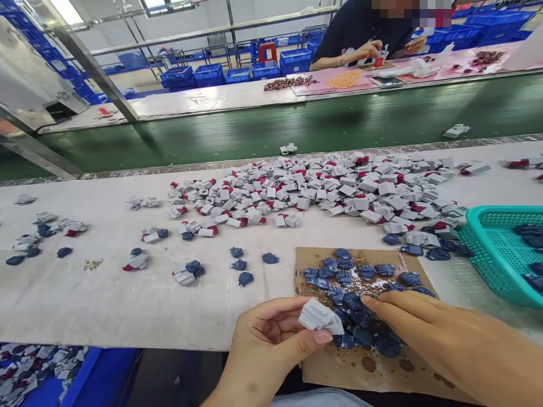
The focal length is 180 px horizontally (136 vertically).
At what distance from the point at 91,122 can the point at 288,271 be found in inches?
43.89

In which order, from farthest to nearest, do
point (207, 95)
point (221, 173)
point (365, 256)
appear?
point (207, 95) → point (221, 173) → point (365, 256)

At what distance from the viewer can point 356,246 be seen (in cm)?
28.1

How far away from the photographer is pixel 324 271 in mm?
241

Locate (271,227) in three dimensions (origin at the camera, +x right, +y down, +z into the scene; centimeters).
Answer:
(-0.1, 5.5, 30.7)

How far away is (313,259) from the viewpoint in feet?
0.87

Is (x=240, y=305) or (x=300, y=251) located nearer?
(x=240, y=305)

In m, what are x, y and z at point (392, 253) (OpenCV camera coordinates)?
(0.166, 0.093, 0.273)

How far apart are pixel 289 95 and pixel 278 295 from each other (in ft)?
2.84

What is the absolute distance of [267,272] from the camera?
254mm

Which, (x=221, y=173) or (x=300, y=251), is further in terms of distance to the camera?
(x=221, y=173)

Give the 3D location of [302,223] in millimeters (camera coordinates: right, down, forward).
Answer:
(51, 44, 312)

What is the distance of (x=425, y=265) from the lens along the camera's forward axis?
0.866ft

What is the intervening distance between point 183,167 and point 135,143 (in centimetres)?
72.2

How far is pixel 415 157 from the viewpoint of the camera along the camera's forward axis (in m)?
0.39

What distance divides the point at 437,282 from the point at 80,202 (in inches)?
26.25

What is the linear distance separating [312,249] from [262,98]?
0.79 m

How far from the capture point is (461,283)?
252 millimetres

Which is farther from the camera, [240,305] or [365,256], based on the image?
[365,256]

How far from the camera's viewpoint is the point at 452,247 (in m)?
0.27

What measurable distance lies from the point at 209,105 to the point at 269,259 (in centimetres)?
81.5

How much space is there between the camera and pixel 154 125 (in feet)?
13.72

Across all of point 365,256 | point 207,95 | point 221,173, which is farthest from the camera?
point 207,95
